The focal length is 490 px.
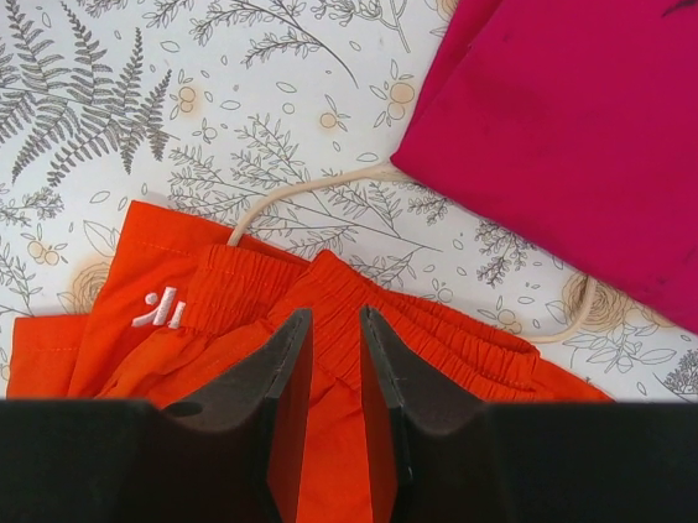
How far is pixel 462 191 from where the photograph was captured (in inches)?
9.90

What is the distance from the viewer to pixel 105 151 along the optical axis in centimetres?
26.7

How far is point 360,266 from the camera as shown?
0.273 meters

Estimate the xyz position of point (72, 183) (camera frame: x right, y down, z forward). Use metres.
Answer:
(-0.156, -0.044, 0.269)

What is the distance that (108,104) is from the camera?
264 mm

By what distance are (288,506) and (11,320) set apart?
0.255 metres

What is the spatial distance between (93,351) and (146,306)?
0.037m

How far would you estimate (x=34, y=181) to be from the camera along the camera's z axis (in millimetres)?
269

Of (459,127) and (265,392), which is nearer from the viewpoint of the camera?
(265,392)

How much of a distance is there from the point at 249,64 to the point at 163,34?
0.050 meters

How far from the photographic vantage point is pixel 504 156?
0.801ft

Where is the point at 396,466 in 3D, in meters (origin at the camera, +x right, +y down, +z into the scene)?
(0.007, 0.029, 0.070)

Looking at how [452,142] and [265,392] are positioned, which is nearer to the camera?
[265,392]

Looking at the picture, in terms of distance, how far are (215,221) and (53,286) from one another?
0.103m

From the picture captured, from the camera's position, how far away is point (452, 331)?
25.0 cm

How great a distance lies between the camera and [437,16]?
10.09 inches

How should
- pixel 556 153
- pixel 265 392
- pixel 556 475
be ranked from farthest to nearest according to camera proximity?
pixel 556 153 > pixel 265 392 > pixel 556 475

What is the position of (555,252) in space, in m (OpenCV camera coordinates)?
(0.109, -0.005, 0.258)

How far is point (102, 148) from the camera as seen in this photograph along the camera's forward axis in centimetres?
26.7

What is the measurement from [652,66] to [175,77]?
9.63 inches

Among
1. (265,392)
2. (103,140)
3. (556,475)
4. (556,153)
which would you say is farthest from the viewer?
(103,140)

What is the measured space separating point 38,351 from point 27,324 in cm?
1.7
